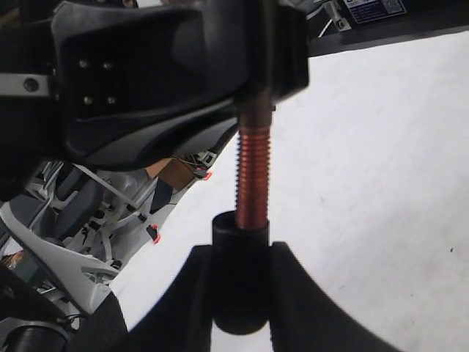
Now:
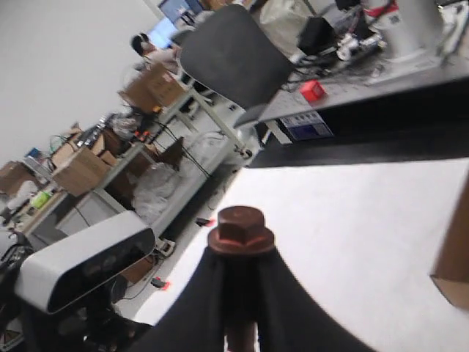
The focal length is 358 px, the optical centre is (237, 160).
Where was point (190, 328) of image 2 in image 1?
on the gripper
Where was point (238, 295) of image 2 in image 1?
moved
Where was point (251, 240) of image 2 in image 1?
moved
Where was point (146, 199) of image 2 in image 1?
hidden
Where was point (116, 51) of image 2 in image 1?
hidden
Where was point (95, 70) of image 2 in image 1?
hidden
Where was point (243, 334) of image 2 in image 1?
moved
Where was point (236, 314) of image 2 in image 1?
moved
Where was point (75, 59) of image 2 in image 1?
hidden
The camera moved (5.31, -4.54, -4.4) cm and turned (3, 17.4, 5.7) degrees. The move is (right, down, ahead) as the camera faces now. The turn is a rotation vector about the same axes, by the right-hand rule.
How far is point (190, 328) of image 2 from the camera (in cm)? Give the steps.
Same point in image 1: it moves with the camera, so can't triangulate
Depth by eye: about 7.3 cm
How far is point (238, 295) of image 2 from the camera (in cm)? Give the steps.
Same point in image 1: it moved, so can't triangulate
Depth by eye: about 10.2 cm
